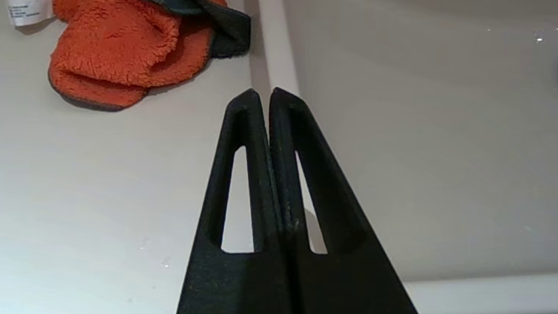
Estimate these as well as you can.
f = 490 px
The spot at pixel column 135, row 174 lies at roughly 11.6 inches from the camera.
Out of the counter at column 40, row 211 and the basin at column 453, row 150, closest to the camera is the counter.
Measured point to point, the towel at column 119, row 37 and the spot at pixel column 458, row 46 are 12.0 inches apart.
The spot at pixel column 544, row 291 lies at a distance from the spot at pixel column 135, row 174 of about 8.6 inches.
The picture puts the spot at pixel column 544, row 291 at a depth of 9.0 inches.
